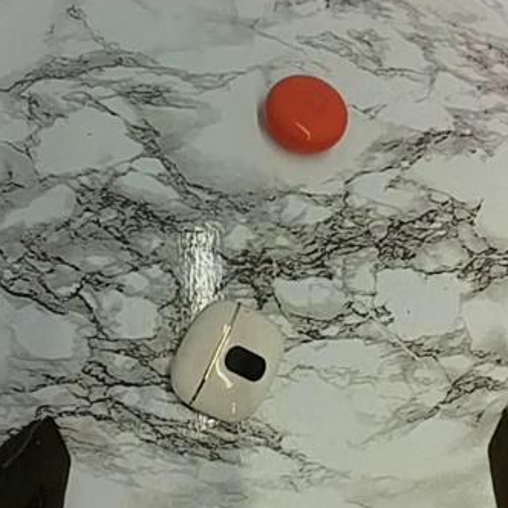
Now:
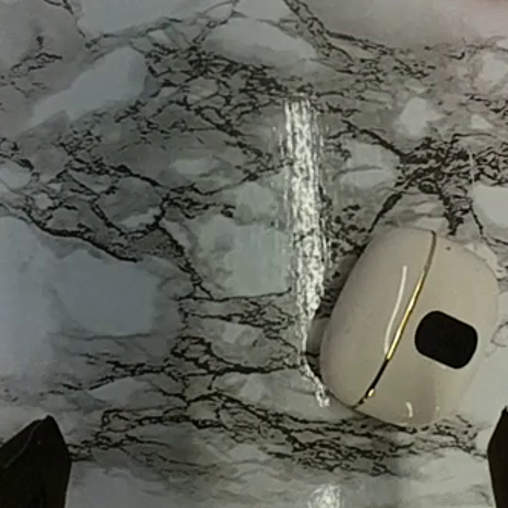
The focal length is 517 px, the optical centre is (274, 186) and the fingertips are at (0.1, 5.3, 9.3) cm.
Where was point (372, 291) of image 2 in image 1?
[200, 334]
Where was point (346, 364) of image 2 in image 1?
[184, 379]
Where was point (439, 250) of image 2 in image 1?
[241, 312]
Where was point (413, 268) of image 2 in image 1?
[224, 322]
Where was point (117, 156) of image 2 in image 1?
[55, 251]
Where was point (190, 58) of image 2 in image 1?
[102, 195]
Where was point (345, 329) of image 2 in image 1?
[184, 358]
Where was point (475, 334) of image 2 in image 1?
[264, 362]
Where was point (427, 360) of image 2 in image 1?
[233, 374]
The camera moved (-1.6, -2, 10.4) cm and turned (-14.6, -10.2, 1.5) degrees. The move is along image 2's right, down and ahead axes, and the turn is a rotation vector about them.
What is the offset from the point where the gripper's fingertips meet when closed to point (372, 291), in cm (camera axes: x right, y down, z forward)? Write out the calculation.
In image 1: (200, 334)
Lens distortion: small
Corrected for the turn = (200, 334) rotated by (14.6, 10.2, -1.5) degrees = (296, 198)
Parallax in y = 198 - 291 = -93 px
Pixels from centre = 198 - 186 = 12 px
Depth = (focal length * move down - pixels from centre * move ahead) / parallax = (517 * (-2) - 12 * 10.4) / (-93) = (-1034 - 124.8) / (-93) = -1158.8 / (-93) = 12.5 cm
Right of the camera = (x - centre x) * depth / focal length = (372 - 274) * 12.5 / 517 = 2.4 cm
Down from the camera = (y - centre y) * depth / focal length = (291 - 186) * 12.5 / 517 = 2.5 cm
Offset = (right, down, depth) - fingertips = (2.4, 2.5, 12.5) - (0.1, 5.3, 9.3) = (2.3, -2.8, 3.2) cm
Is that point where the fingertips would close? no
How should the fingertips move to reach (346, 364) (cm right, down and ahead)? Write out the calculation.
In image 1: (184, 379)
Lens distortion: large, but it mostly cancels out here
Corrected for the turn = (184, 379) rotated by (14.6, 10.2, -1.5) degrees = (283, 238)
Parallax in y = 238 - 364 = -126 px
Pixels from centre = 238 - 186 = 52 px
Depth = (focal length * move down - pixels from centre * move ahead) / parallax = (517 * (-2) - 52 * 10.4) / (-126) = (-1034 - 540.8) / (-126) = -1574.8 / (-126) = 12.5 cm
Right of the camera ≈ 1.8 cm
Down from the camera ≈ 4.5 cm
Offset = (right, down, depth) - fingertips = (1.8, 4.5, 12.5) - (0.1, 5.3, 9.3) = (1.7, -0.8, 3.2) cm
Is that point where the fingertips would close? no
